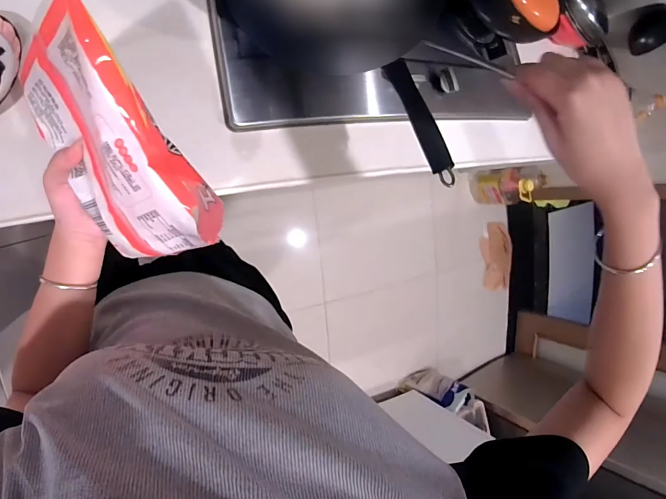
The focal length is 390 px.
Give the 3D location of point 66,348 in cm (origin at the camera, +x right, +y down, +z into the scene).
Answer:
(-24.9, 10.3, 30.5)

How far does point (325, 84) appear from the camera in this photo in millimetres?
711

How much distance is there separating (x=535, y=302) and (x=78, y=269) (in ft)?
8.379

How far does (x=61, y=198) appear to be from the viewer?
0.280m

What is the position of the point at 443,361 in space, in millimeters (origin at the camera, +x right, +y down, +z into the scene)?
(592, 576, 1925)

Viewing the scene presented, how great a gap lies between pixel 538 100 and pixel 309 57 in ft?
1.779

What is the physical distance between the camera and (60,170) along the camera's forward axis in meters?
0.258

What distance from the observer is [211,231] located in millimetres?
296

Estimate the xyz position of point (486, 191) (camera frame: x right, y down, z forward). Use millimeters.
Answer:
(792, -273, 1868)

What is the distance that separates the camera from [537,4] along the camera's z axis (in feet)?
1.862

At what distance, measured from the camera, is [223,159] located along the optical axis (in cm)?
50.3

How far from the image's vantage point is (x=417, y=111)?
431 mm

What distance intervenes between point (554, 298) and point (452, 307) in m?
1.258

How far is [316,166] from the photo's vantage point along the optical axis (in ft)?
1.875

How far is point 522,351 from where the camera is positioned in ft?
7.236

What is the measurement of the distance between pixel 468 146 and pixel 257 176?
0.445 meters
